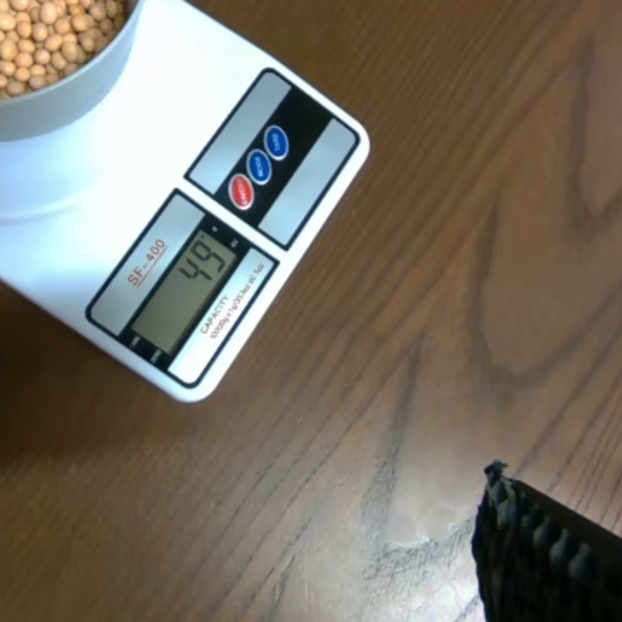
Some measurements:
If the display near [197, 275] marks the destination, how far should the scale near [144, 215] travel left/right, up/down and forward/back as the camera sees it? Right by 0.022 m, down by 0.025 m and forward by 0.001 m.
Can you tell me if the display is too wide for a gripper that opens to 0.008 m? Yes.
